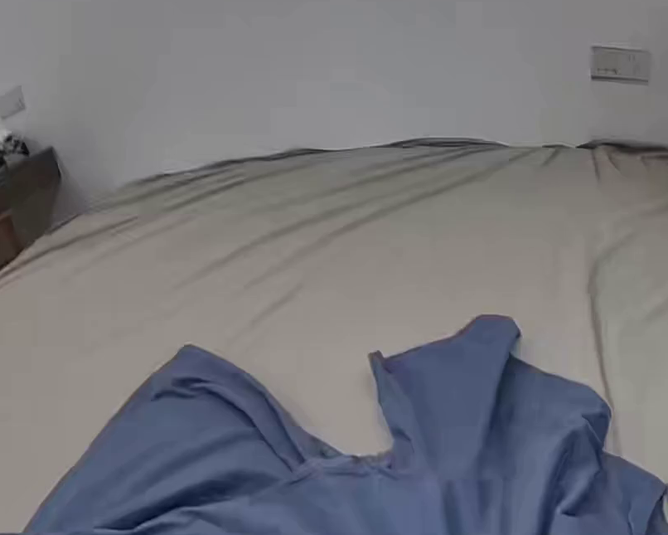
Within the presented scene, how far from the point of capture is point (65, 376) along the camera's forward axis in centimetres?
58.4

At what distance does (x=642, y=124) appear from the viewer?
1.17 m

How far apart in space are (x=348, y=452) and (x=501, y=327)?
0.648ft

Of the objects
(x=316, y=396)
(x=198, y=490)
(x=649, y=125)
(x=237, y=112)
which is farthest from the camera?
(x=237, y=112)

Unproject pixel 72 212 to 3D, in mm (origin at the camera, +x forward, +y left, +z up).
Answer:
(1866, 1119, 279)

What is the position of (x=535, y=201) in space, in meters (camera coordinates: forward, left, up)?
(0.842, -0.375, 0.137)

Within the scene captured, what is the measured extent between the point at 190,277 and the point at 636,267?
0.69m

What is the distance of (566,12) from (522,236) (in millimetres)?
861

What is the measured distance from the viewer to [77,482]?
397mm

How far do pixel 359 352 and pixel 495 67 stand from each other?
3.570ft

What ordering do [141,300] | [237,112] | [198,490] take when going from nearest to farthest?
[198,490] < [141,300] < [237,112]

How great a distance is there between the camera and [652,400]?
0.35 meters

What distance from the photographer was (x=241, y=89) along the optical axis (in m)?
1.47

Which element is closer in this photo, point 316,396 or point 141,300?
point 316,396

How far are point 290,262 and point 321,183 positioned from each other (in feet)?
1.44

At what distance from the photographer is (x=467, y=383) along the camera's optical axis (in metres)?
0.40

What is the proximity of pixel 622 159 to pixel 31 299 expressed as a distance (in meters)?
1.45

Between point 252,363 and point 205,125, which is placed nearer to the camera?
point 252,363

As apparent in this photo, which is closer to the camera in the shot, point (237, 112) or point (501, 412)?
point (501, 412)

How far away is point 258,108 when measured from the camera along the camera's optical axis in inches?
58.47

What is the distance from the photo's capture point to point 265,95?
1460 mm

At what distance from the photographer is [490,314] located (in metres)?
0.52

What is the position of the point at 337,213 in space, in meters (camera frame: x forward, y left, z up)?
(0.917, -0.005, 0.104)
